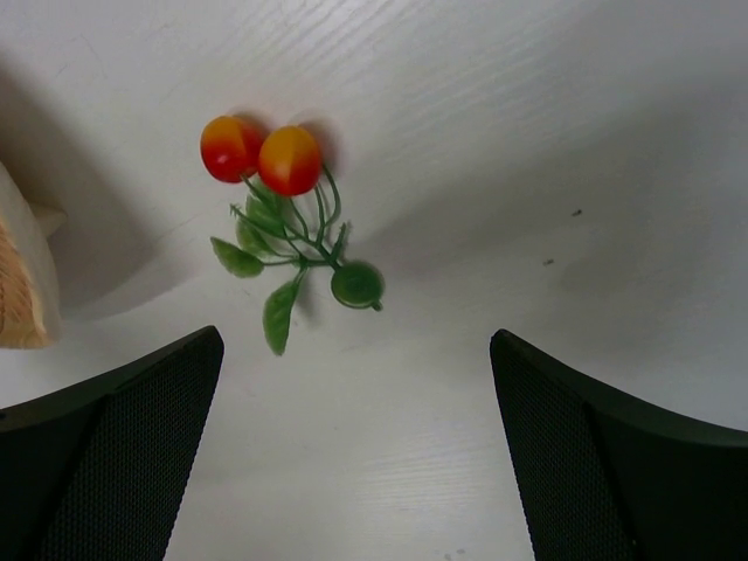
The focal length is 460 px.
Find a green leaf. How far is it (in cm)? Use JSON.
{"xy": [237, 262], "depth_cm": 18.4}
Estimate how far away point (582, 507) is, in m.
0.085
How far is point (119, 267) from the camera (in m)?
0.253
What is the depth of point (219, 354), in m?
0.151
